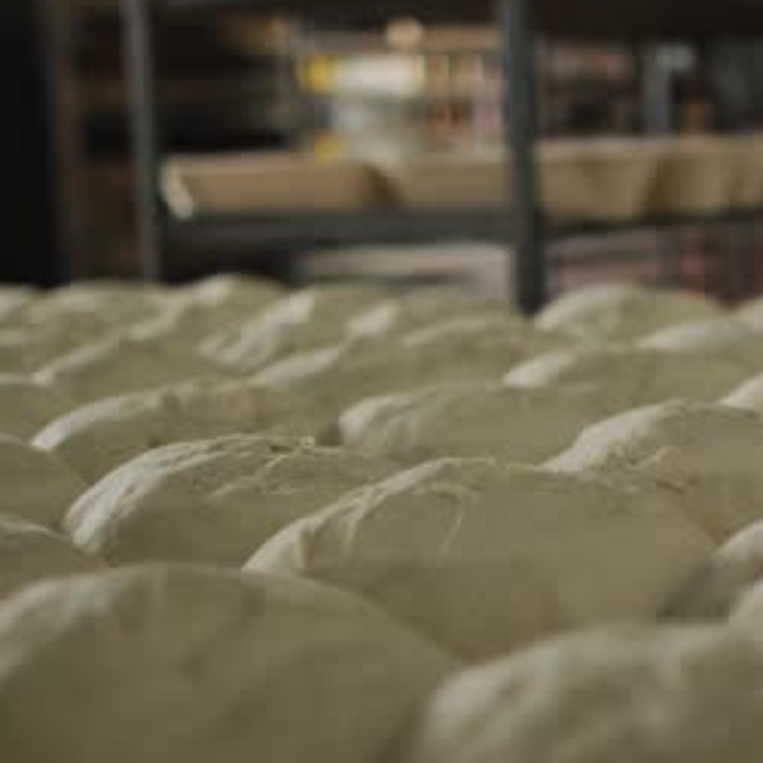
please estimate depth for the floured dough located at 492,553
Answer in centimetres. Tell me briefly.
Roughly 92.4 centimetres from the viewpoint.
